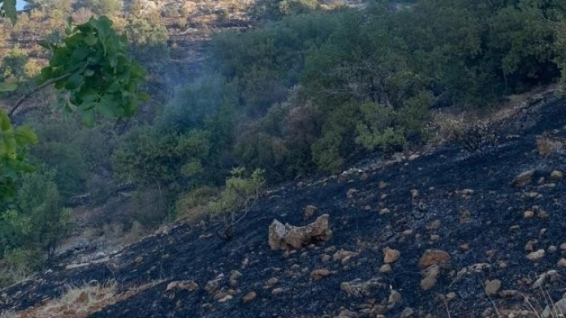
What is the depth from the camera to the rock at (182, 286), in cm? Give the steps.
Edges: (166, 286), (198, 286)
True size across the line of sight: about 30.0 cm
Size in the image = 198 - 166 = 32 px
Focal length: about 640 px
Distance from the camera = focal length * true size / size in the image = 640 * 30.0 / 32 = 600.0 cm
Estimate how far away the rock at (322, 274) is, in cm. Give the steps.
Edges: (310, 276), (330, 270)
True size across the line of sight: about 16.2 cm
Size in the image = sqrt((330 - 310)^2 + (276 - 270)^2) = 21 px
Distance from the camera = focal length * true size / size in the image = 640 * 16.2 / 21 = 493.7 cm
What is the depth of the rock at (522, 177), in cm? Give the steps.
Edges: (512, 184), (535, 172)
True size across the line of sight: about 21.8 cm
Size in the image = sqrt((535 - 512)^2 + (184 - 172)^2) = 26 px
Distance from the camera = focal length * true size / size in the image = 640 * 21.8 / 26 = 536.6 cm
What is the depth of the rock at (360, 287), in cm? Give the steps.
Edges: (341, 290), (385, 284)
True size across the line of sight: about 29.9 cm
Size in the image = sqrt((385 - 341)^2 + (290 - 284)^2) = 44 px
Distance from the camera = focal length * true size / size in the image = 640 * 29.9 / 44 = 434.9 cm
